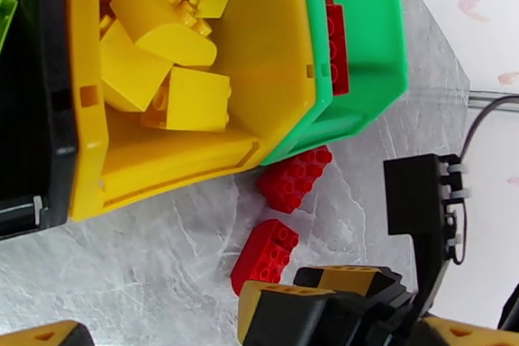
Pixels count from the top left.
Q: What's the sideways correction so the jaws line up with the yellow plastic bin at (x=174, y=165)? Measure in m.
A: left: 0.040 metres
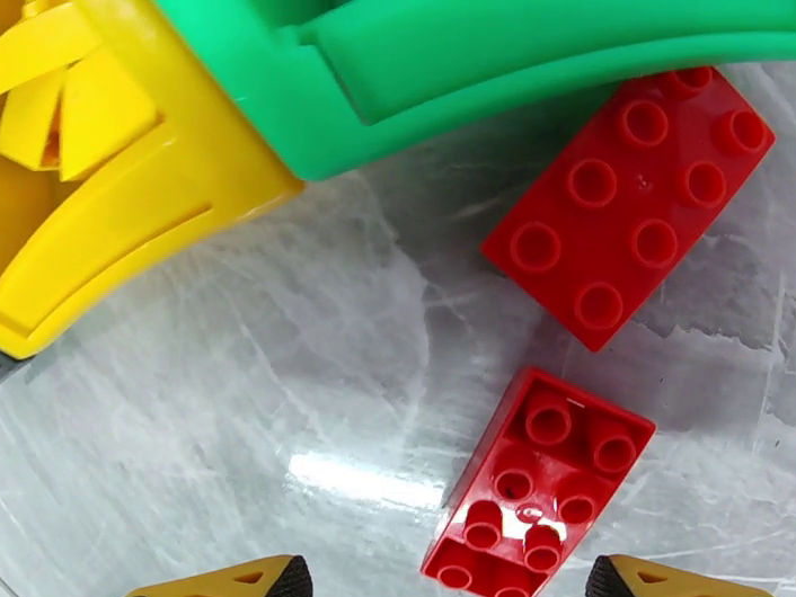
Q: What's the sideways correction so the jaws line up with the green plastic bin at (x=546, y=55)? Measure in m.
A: right: 0.013 metres
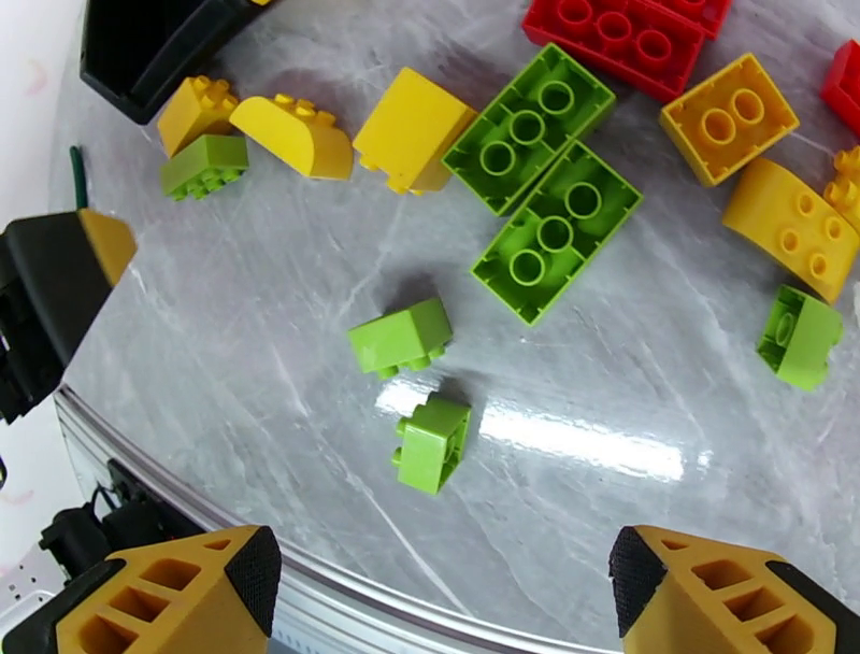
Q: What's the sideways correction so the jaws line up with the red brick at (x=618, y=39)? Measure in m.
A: right: 0.060 metres
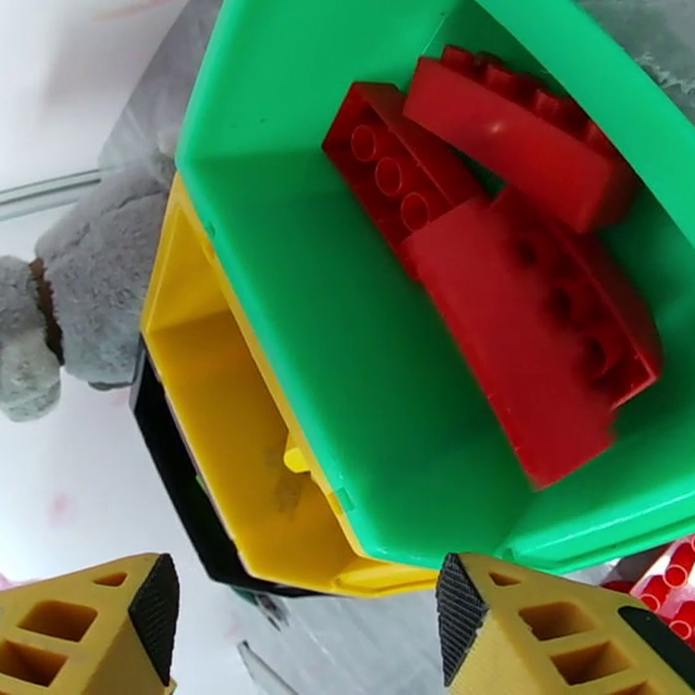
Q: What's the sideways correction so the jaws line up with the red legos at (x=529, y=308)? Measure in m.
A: right: 0.051 metres
